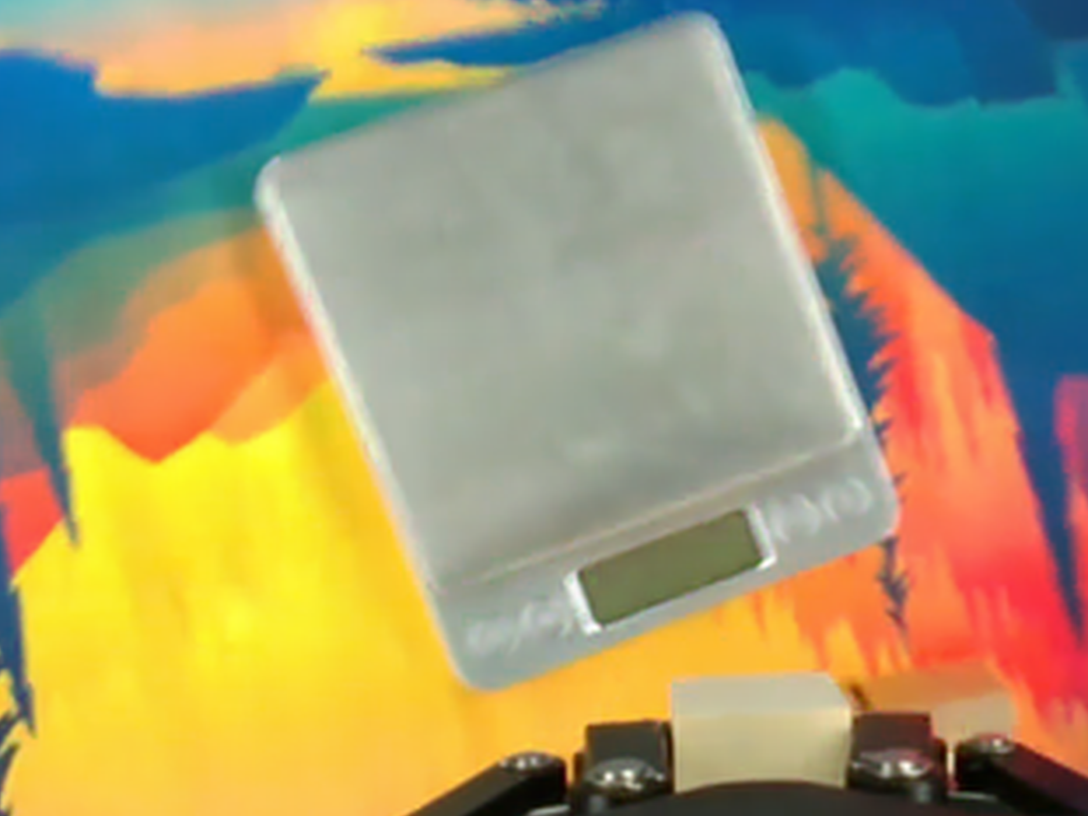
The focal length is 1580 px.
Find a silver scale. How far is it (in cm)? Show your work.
Pixel: (540, 243)
Edge pixels: (480, 92), (680, 615)
Size in the image = sqrt((680 - 480)^2 + (615 - 92)^2) = 560 px
True size ≈ 12.5 cm
Depth = focal length * true size / size in the image = 1580 * 12.5 / 560 = 35.3 cm
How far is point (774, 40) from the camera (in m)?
0.362
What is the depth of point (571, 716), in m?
0.370
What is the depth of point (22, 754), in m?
0.360
